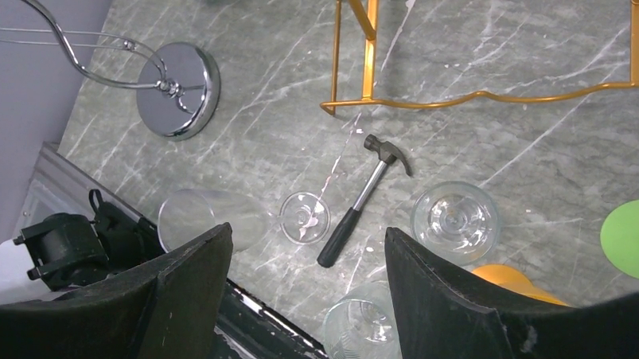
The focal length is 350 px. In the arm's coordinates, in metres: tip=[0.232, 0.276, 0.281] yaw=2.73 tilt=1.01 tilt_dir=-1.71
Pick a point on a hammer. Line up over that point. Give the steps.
Hammer: pixel (389, 153)
Going straight down, the gripper lands at: (408, 223)
Offset right in the image ≈ -0.017 m
Offset up in the image ≈ 0.079 m
Image right, in the arm's axes = (cos(yaw), sin(yaw)) = (cos(2.73), sin(2.73)) = (-0.916, 0.400)
Image up, in the arm's axes = (-sin(yaw), cos(yaw)) = (-0.400, -0.916)
Move = offset right · image right + offset up · image up = -0.017 · (-0.916, 0.400) + 0.079 · (-0.400, -0.916) = (-0.016, -0.079) m
Target = tip + move = (0.232, 0.276) + (-0.016, -0.079) = (0.216, 0.197) m
Length of the move = √((-0.016)² + (-0.079)²) = 0.081 m
Lined up before moving (within 0.02 m)? 0.081 ≥ 0.02, so no
